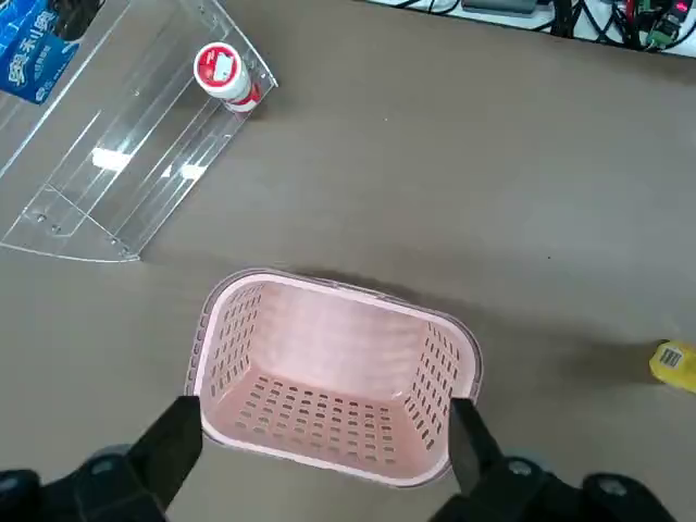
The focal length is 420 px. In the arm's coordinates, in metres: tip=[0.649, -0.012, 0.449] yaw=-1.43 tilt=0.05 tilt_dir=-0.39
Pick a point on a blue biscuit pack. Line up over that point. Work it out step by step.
Blue biscuit pack: at (41, 32)
Where the gripper would land: (340, 292)
Error right in the image ≈ -0.237 m
Error up in the image ≈ 0.224 m
Image right, in the arm's axes = (cos(yaw), sin(yaw)) = (cos(-1.43), sin(-1.43)) = (0.140, -0.990)
Image up, in the arm's axes = (-sin(yaw), cos(yaw)) = (0.990, 0.140)
Move = error right × image right + error up × image up = -0.237 × (0.140, -0.990) + 0.224 × (0.990, 0.140) = (0.189, 0.266) m
New position = tip + move = (0.649, -0.012) + (0.189, 0.266) = (0.838, 0.254) m
Length of the move = √(0.189² + 0.266²) = 0.326 m
Lined up already (within 0.02 m)? 0.326 ≥ 0.02, so no
